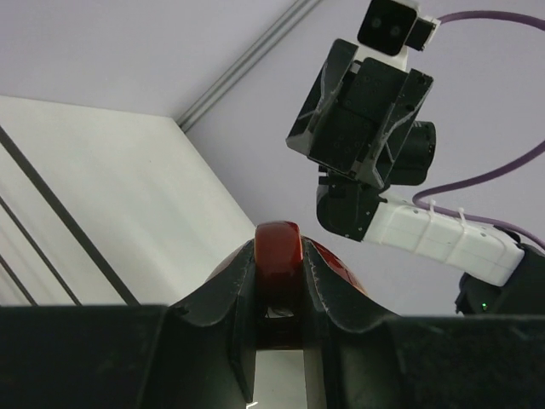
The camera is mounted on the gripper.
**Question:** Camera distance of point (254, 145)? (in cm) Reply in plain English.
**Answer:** The z-distance from the camera to point (254, 145) is 83.9 cm.

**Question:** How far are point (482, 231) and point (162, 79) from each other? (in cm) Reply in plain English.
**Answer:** The distance of point (482, 231) from point (162, 79) is about 60.0 cm.

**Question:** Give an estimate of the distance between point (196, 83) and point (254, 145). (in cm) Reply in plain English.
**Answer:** The 3D distance between point (196, 83) and point (254, 145) comes to 19.8 cm.

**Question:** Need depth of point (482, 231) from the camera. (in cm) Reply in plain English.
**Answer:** From where the picture was taken, point (482, 231) is about 38.0 cm away.

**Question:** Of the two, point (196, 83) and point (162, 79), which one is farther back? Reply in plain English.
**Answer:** In terms of distance to the camera, between point (196, 83) and point (162, 79) the larger belongs to point (196, 83).

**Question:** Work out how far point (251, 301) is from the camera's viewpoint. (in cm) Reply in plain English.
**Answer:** In camera coordinates, point (251, 301) has a depth of 10.3 cm.

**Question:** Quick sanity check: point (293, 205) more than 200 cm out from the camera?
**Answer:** no

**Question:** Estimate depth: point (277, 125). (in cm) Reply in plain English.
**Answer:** Looking through the camera, point (277, 125) is about 81.5 cm away.

